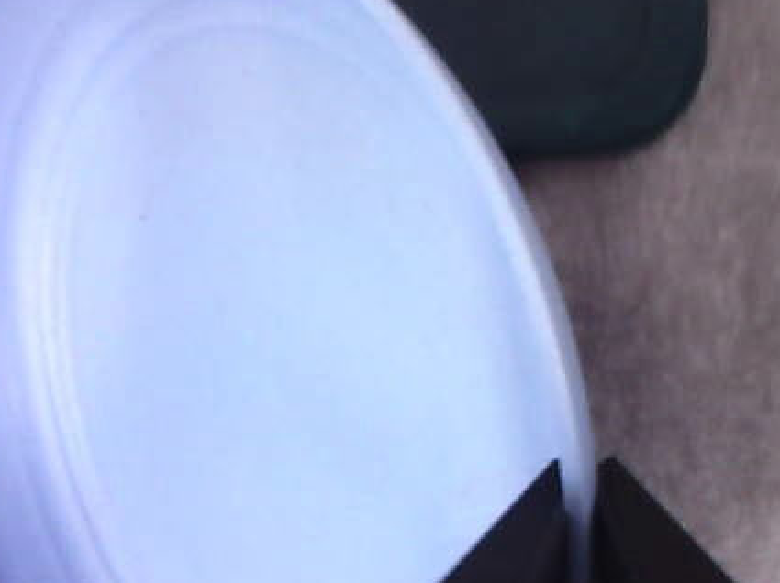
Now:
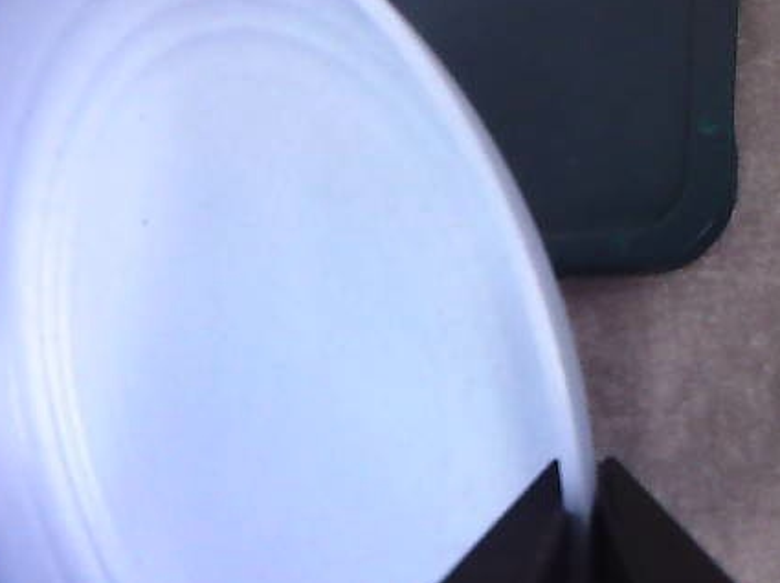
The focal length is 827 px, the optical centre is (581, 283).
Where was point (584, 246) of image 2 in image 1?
[530, 125]
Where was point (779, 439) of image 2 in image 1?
[748, 342]
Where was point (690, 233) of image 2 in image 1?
[651, 107]
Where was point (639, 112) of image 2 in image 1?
out of view
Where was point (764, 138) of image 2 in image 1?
out of view
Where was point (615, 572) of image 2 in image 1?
on the gripper
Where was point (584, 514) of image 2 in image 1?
on the gripper
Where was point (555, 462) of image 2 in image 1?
on the gripper
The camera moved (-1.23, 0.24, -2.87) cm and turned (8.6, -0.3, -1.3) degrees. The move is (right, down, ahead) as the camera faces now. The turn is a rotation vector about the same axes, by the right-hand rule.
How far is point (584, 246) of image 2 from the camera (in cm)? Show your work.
Same point in image 1: (530, 125)
Lens distortion: small
Without the rotation = (530, 125) rotated by (-8.6, 0.3, 1.3) degrees = (537, 250)
Disparity in x = 537 - 584 = -47 px
Pixels from centre = 537 - 581 = -44 px
Depth = (focal length · move right - pixels from centre · move ahead) / disparity = (827 · (-1.23) - (-44) · (-2.87)) / (-47) = (-1017.21 - 126.28) / (-47) = -1143.49 / (-47) = 24.3 cm
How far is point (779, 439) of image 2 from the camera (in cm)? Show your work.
Same point in image 1: (748, 342)
Lens distortion: small
Without the rotation = (748, 342) rotated by (-8.6, 0.3, 1.3) degrees = (754, 473)
Disparity in y = 473 - 439 = 34 px
Pixels from centre = 473 - 283 = 190 px
Depth = (focal length · move down - pixels from centre · move ahead) / disparity = (827 · 0.24 - 190 · (-2.87)) / 34 = (198.48 - (-545.3)) / 34 = 743.78 / 34 = 21.9 cm
